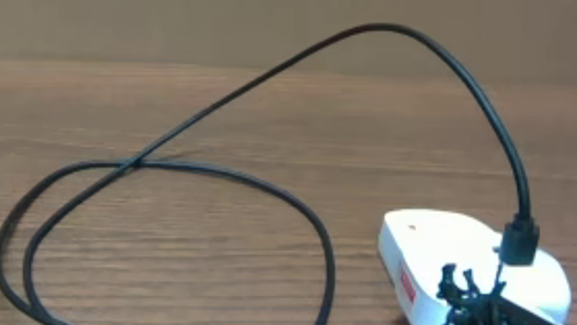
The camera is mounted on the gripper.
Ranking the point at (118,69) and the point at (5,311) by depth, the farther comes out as the point at (118,69).
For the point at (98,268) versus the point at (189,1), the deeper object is the point at (189,1).
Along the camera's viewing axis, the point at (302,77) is 0.632 metres out.
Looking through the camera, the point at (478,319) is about 0.101 metres away.
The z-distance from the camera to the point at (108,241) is 0.395 metres.
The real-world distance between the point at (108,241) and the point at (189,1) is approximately 0.282 metres.
